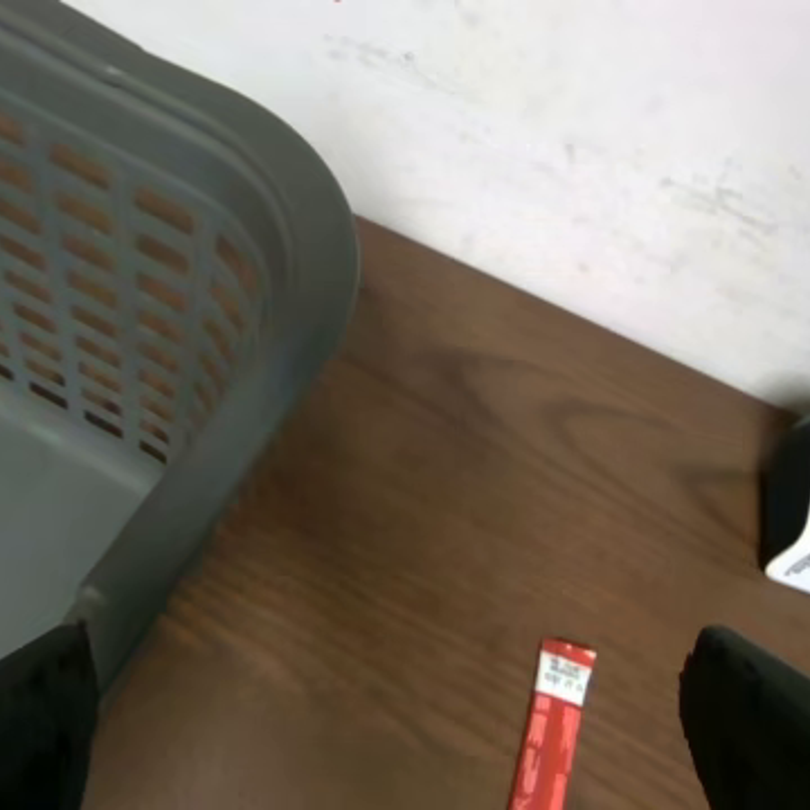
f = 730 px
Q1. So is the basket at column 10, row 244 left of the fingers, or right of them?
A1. left

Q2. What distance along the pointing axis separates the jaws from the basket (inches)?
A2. 10.0 inches

